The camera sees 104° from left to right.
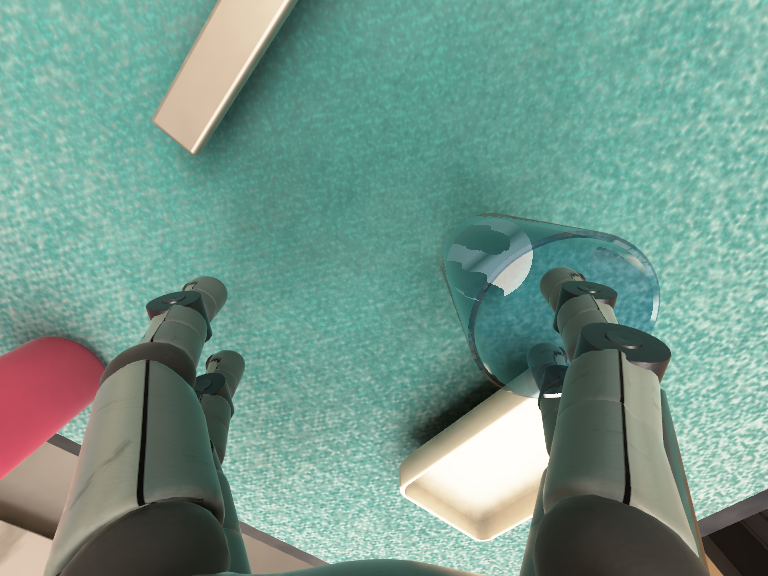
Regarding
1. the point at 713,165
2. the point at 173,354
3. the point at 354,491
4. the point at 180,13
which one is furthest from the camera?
the point at 354,491

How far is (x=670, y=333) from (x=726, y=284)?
40 mm

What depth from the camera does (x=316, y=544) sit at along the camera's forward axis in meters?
0.284

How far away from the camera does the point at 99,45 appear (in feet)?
0.434

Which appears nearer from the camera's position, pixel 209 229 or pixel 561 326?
pixel 561 326

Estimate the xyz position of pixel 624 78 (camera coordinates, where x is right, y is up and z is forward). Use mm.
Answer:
(110, 96, 138)

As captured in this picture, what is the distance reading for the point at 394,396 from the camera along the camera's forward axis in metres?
0.213

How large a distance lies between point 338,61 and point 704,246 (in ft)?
0.719

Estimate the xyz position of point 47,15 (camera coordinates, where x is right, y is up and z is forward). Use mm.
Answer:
(-143, 116, 128)

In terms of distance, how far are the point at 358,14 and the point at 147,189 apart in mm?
133

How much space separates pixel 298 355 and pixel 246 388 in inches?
1.88

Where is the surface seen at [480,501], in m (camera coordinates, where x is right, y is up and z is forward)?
(0.073, -0.161, 0.227)

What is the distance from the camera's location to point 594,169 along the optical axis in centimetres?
15.4

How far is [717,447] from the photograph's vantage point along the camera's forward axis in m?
0.235

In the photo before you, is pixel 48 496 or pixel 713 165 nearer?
pixel 713 165

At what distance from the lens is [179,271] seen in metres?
0.174

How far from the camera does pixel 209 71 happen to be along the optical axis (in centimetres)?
11.6

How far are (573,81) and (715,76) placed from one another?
0.065 m

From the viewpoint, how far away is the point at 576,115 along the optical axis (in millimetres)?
144

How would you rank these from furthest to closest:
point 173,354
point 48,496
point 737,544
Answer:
point 737,544, point 48,496, point 173,354

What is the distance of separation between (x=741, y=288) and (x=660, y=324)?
0.047 meters

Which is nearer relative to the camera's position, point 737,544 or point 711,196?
point 711,196

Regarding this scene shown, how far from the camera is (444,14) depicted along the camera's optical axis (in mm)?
129
